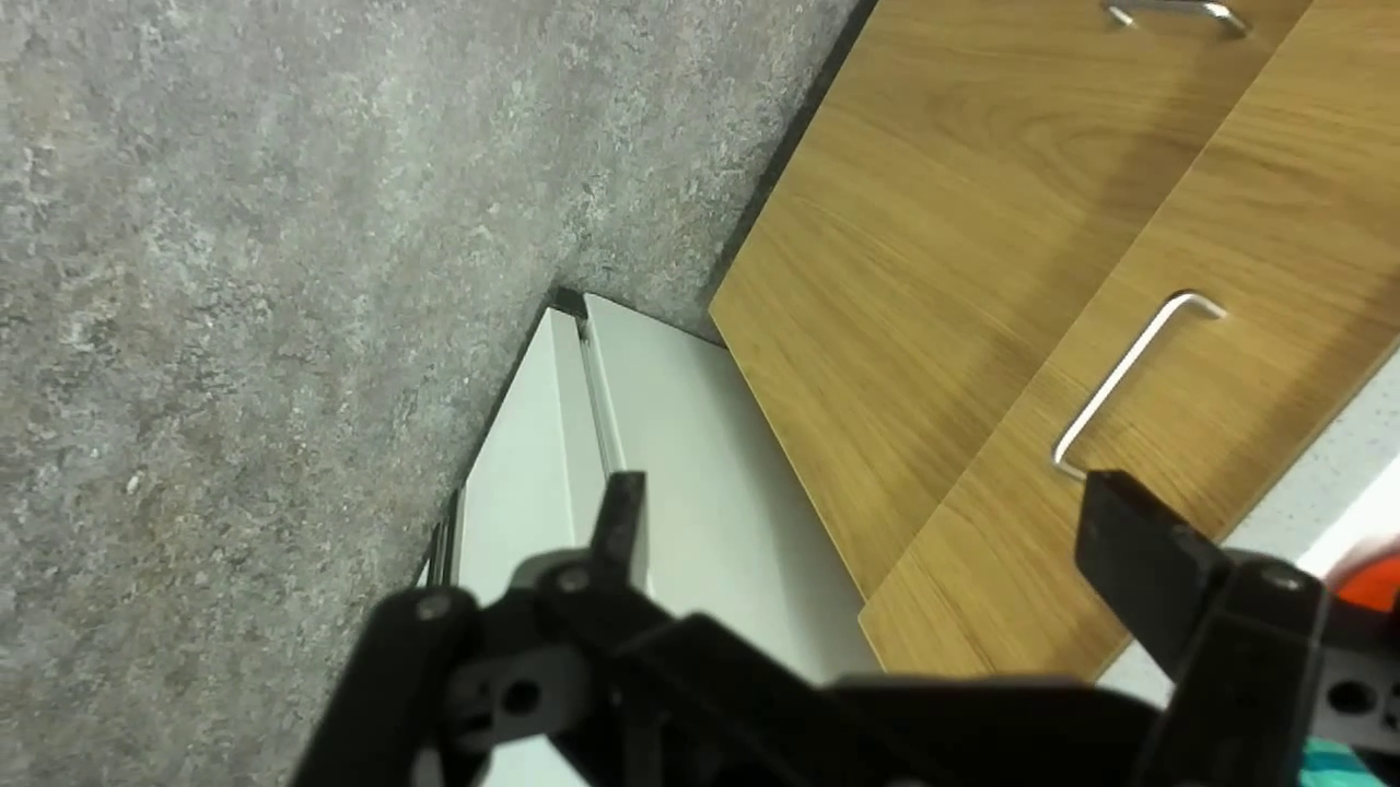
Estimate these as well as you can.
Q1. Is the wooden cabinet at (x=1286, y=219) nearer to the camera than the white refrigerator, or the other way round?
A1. The wooden cabinet, by the look of it.

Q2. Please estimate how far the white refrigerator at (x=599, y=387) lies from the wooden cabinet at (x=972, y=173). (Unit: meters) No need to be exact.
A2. Roughly 0.44 meters in a straight line.

